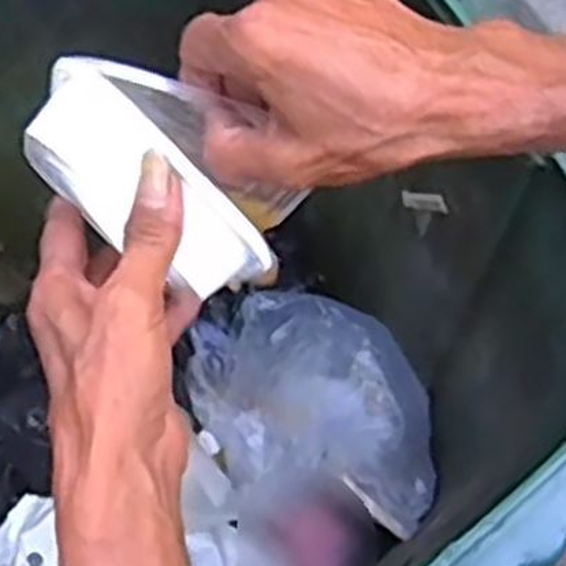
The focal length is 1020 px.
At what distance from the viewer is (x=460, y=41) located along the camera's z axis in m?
0.381

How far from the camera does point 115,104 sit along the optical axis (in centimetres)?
43.1

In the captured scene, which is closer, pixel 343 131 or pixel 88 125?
pixel 343 131

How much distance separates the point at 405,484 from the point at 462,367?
186 mm

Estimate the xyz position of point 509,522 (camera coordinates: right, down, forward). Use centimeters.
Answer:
(10.5, 11.1, 47.1)

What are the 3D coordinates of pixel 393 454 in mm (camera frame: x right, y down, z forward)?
(102, 158, 944)

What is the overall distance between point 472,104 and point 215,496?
2.488ft

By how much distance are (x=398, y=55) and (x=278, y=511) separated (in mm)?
732

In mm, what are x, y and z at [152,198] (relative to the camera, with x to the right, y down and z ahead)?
(-54, -35, 431)

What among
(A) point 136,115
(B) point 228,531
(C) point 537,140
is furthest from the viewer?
(B) point 228,531

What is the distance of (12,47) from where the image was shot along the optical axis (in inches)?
33.58

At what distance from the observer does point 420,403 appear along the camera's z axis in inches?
38.64

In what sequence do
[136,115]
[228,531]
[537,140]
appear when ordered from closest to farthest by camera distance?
1. [537,140]
2. [136,115]
3. [228,531]

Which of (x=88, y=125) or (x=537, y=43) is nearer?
(x=537, y=43)

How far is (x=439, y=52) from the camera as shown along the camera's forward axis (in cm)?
37.7

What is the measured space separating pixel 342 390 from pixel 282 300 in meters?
0.104

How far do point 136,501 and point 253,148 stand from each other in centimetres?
14.3

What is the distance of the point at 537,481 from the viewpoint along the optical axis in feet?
1.565

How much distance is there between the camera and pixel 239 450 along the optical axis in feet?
3.437

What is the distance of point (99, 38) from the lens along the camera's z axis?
0.861m

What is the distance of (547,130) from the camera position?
36.3cm

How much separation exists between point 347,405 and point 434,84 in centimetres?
63.8

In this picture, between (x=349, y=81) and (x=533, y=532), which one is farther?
(x=533, y=532)
